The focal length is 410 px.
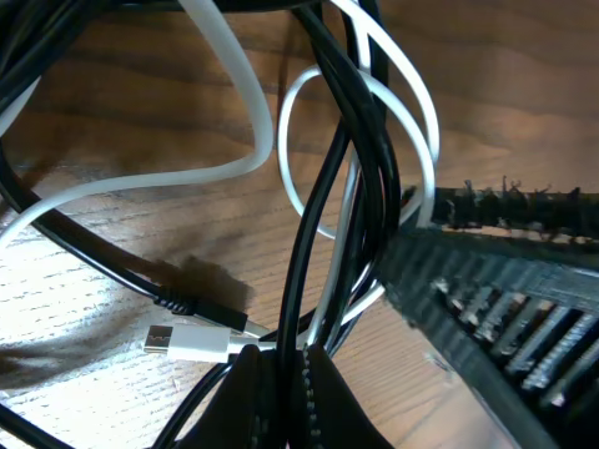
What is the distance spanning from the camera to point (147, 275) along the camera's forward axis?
0.13 m

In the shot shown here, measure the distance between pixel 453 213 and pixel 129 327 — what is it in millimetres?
109

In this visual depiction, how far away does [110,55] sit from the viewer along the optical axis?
0.10 m

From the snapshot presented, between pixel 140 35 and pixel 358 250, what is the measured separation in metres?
0.08

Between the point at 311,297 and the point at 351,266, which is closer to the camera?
the point at 351,266

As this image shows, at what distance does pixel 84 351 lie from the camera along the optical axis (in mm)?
123

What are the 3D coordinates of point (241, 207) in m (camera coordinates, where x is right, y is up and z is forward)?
(-0.020, 0.006, 0.137)

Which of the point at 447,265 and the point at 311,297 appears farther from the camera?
the point at 311,297

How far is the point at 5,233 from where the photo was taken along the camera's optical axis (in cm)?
9.6

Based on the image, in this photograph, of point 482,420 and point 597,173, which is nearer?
point 597,173

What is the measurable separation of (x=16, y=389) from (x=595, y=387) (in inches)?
5.92

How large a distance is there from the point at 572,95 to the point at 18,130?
275 millimetres

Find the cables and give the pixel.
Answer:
(260, 125)

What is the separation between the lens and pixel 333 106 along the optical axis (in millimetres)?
144

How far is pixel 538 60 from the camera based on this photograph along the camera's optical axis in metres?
0.21

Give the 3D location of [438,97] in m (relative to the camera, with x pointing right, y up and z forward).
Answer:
(0.059, 0.054, 0.174)

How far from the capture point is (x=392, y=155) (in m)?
0.12

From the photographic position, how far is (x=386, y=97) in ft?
0.38
